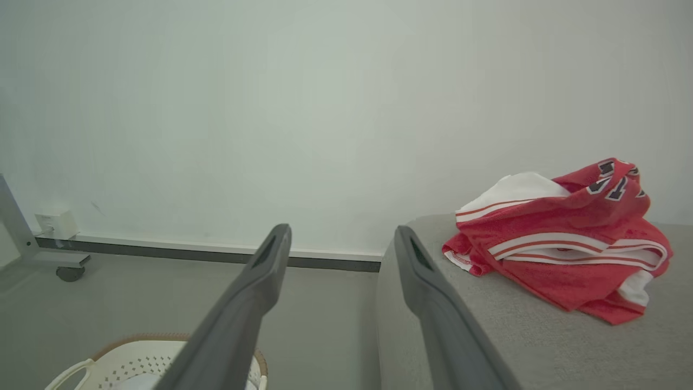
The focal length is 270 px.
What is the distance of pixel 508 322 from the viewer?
26.4 centimetres

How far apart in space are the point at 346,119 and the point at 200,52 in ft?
1.188

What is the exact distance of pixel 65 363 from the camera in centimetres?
53.5

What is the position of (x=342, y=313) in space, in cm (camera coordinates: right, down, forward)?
(-0.8, 25.8, 69.9)

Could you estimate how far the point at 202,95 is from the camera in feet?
2.057

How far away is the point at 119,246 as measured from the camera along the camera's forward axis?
83.7 cm

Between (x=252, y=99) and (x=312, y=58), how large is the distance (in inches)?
6.75

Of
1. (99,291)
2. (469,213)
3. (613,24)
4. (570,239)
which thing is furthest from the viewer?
(99,291)

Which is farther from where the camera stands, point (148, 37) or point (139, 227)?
point (139, 227)

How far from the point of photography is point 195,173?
71.9cm

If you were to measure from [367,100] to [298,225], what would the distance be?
387 mm

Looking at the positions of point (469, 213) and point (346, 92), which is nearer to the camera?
point (469, 213)

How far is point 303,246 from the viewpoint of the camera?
81.1 cm

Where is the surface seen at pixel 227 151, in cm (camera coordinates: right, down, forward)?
(-30.6, -16.9, 68.6)

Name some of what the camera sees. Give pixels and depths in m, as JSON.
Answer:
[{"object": "seat", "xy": [549, 346], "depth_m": 0.234}]

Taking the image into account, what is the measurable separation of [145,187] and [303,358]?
646mm

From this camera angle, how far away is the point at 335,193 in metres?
0.724

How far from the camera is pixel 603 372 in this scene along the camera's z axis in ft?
0.675
